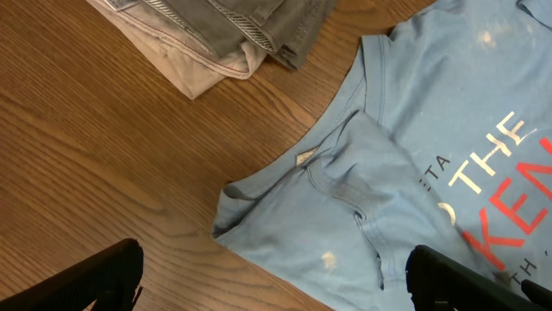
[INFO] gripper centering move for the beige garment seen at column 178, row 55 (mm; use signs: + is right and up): -87, 43
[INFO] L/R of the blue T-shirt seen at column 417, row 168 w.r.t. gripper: right
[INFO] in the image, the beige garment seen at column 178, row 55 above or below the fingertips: above
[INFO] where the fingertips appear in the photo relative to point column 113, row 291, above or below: above
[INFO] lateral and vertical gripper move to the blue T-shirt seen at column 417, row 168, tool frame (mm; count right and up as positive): 140, -61
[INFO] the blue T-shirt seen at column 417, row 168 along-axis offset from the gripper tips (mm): 175
